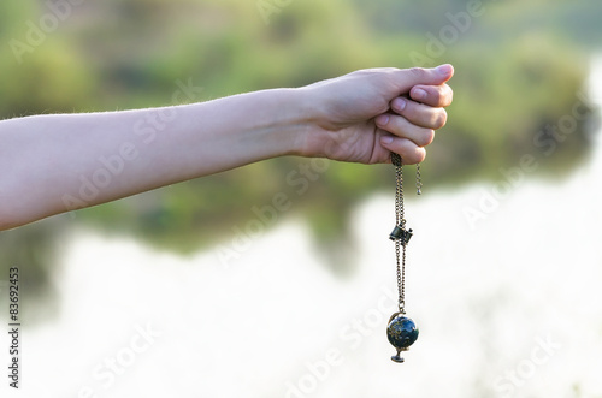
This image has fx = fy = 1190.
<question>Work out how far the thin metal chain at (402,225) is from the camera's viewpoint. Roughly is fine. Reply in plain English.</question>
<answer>The range from the camera to the thin metal chain at (402,225) is 768 millimeters.</answer>
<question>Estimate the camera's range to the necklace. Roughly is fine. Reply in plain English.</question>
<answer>The necklace sits 763 millimeters from the camera.</answer>
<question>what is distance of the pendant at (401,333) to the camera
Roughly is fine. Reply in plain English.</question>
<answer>The distance from the camera to the pendant at (401,333) is 767 millimeters.</answer>
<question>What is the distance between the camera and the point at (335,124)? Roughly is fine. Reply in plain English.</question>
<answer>In camera coordinates, the point at (335,124) has a depth of 765 millimeters.</answer>
